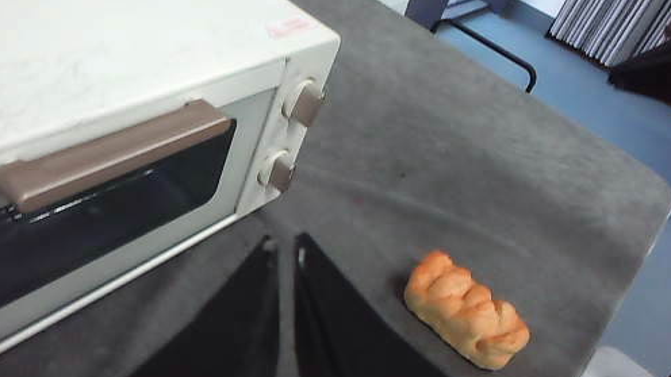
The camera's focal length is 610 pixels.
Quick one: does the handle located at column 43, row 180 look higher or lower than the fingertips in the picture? In the picture, the handle located at column 43, row 180 appears higher than the fingertips.
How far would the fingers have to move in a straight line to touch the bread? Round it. Roughly 44 cm.
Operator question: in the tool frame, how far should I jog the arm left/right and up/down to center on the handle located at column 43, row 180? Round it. It's 12 cm left and 7 cm down.
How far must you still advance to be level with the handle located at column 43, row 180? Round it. I'd say 16 cm.
